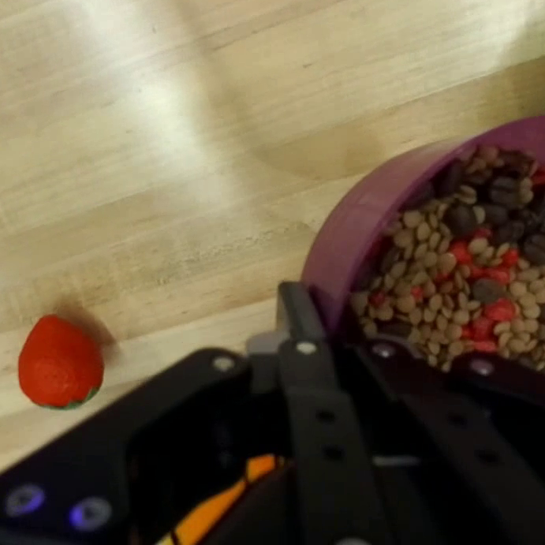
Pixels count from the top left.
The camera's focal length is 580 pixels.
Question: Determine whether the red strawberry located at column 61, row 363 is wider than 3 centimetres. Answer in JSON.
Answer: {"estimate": true}

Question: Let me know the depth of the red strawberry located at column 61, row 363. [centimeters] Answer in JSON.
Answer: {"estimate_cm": 29.3}

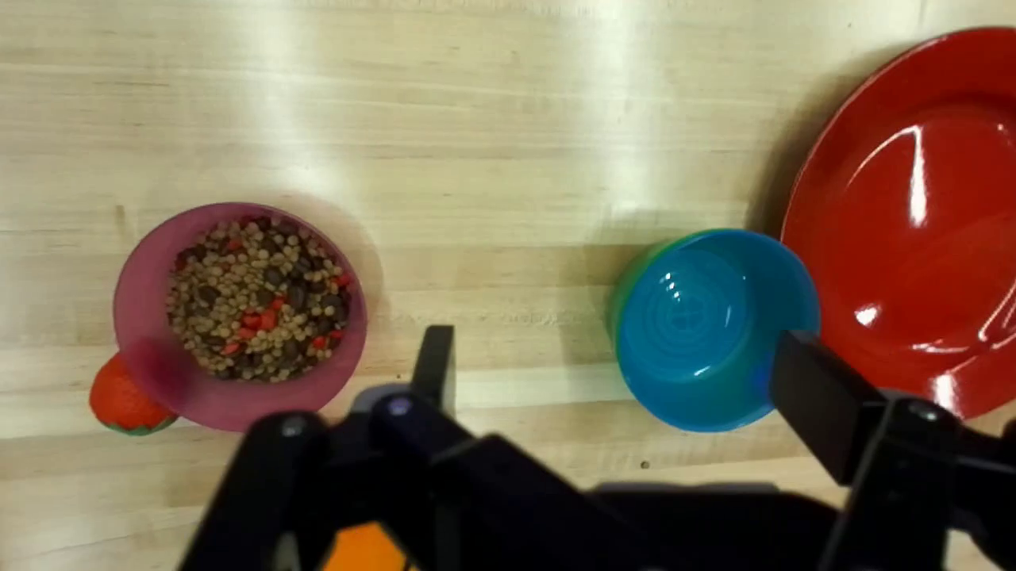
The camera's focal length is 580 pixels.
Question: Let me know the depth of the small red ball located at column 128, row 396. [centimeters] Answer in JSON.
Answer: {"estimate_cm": 29.6}

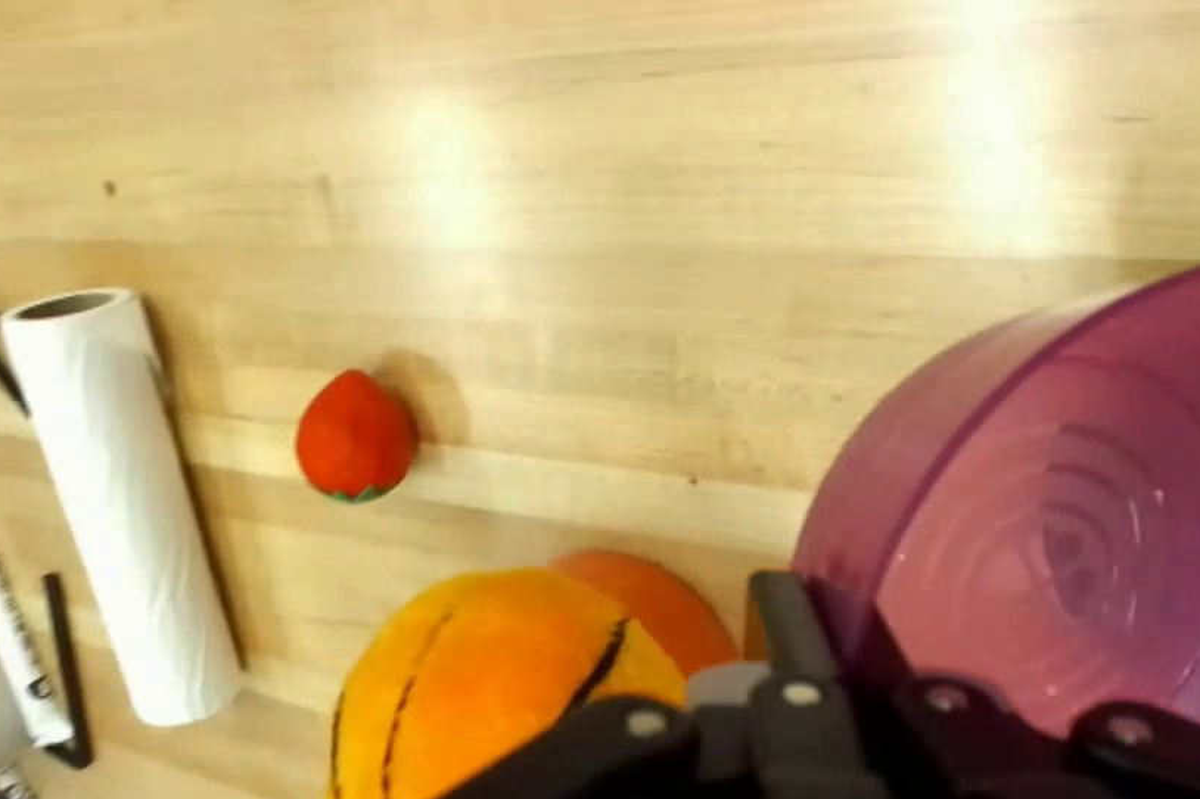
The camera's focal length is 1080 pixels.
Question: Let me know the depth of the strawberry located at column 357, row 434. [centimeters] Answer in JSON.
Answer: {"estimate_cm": 40.4}

